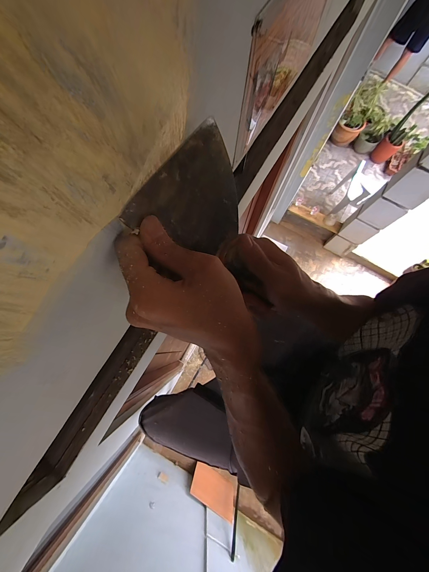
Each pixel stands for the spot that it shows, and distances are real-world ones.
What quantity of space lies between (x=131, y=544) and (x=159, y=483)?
549 millimetres

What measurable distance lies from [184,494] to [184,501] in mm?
70

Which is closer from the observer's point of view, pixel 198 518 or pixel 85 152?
pixel 85 152

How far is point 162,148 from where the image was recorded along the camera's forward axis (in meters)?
0.161

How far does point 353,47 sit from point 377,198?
1.038 meters

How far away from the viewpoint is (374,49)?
4.188ft

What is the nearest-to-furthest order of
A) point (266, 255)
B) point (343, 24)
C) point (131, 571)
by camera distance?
point (266, 255) → point (343, 24) → point (131, 571)

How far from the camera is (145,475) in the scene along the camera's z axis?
1.801m

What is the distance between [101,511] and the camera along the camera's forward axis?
4.325ft

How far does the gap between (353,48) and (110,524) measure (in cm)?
275.1

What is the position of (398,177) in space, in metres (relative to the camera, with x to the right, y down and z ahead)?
(1.413, -0.833, 1.843)

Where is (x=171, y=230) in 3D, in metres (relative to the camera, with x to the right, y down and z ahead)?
(-0.033, -0.043, 0.185)

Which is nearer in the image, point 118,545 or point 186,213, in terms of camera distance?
point 186,213

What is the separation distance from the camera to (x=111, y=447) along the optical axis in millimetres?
1478

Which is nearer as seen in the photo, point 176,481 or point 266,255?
point 266,255

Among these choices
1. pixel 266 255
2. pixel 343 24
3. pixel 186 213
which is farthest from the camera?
pixel 343 24

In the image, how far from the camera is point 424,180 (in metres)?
1.612

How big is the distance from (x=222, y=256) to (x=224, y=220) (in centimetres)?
3.2

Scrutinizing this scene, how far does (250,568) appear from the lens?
4.750ft

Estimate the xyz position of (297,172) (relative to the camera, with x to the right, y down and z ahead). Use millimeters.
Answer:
(704, -967, 2040)

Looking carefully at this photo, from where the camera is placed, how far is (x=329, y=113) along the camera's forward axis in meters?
1.564

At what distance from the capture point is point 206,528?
1617 millimetres

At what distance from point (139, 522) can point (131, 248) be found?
6.299ft
